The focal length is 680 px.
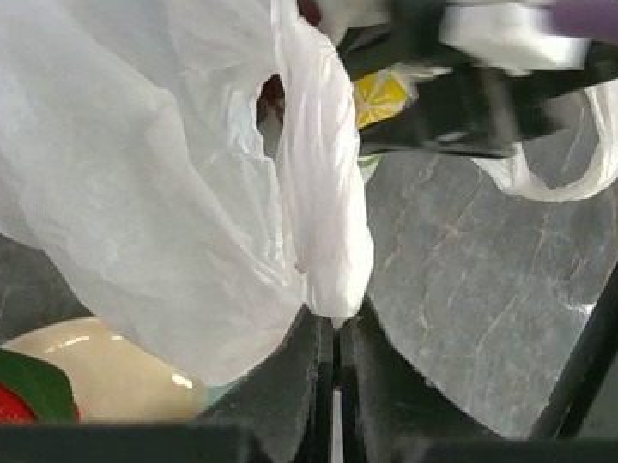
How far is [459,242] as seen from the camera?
46.8 centimetres

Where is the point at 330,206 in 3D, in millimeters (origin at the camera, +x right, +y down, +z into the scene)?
(4, -5, 125)

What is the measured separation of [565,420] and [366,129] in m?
0.33

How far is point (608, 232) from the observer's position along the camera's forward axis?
0.52 m

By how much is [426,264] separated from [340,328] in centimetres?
34.4

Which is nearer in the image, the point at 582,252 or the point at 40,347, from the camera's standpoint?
the point at 40,347

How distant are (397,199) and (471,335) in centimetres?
10.9

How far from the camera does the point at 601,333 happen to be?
516 millimetres

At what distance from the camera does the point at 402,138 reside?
24.5cm

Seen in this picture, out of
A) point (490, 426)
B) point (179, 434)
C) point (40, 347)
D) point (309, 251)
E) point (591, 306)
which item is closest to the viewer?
point (179, 434)

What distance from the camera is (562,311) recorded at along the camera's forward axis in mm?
498

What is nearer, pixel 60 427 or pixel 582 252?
pixel 60 427

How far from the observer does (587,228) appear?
0.51 m

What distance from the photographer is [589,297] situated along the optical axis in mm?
509

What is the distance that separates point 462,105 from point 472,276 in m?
0.30

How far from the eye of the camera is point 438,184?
466 millimetres

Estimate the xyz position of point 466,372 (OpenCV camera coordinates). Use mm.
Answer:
(109, 98, 462)

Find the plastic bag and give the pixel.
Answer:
(45, 64)
